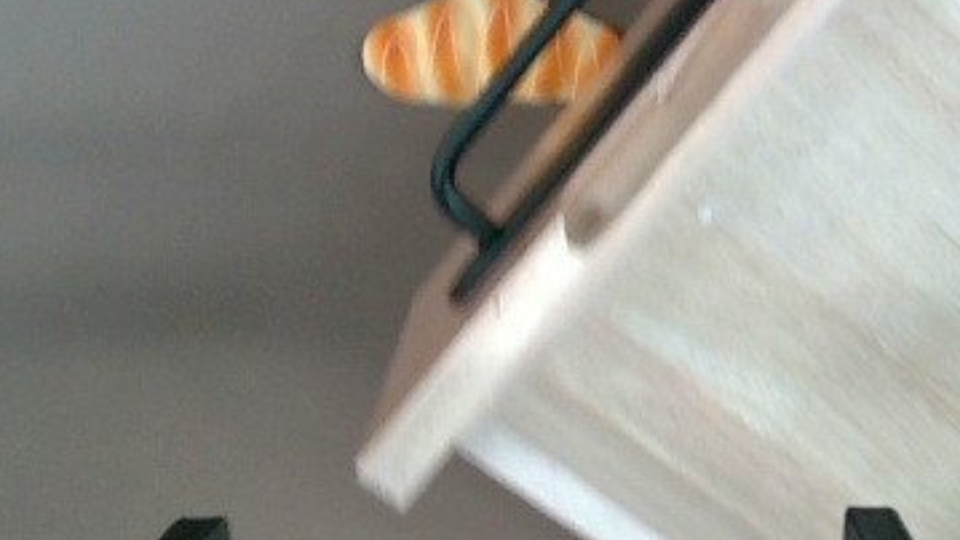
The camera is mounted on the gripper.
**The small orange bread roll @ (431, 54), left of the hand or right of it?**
Left

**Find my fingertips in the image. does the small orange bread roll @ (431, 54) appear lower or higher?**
Higher

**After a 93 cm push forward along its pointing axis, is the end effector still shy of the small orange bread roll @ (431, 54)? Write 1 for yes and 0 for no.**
0

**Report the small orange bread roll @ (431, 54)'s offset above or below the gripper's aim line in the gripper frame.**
Up 3.8 cm

